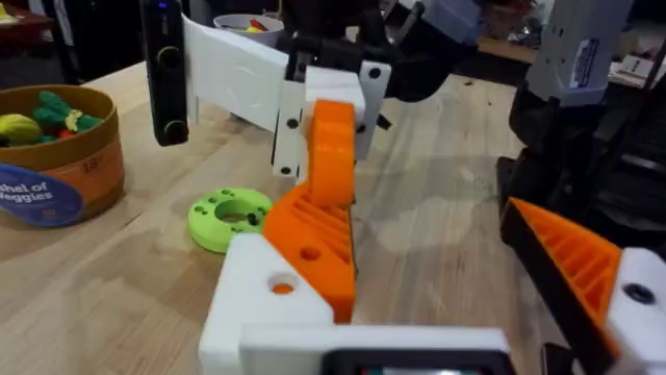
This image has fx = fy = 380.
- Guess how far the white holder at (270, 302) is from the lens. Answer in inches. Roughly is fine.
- The white holder at (270, 302) sits 5 in from the camera.
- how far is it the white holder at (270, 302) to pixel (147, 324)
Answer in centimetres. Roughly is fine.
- The distance of the white holder at (270, 302) from pixel (147, 324) is about 22 cm.
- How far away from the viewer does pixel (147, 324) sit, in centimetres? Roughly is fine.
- The camera is separated from pixel (147, 324) by 30 cm.
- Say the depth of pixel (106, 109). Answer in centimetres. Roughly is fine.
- Along the camera's viewing axis, pixel (106, 109) is 41 cm out.
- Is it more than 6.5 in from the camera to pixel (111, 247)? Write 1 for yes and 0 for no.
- 1
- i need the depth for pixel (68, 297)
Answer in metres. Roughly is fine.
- Relative to the camera, pixel (68, 297) sits at a depth of 0.32 m.
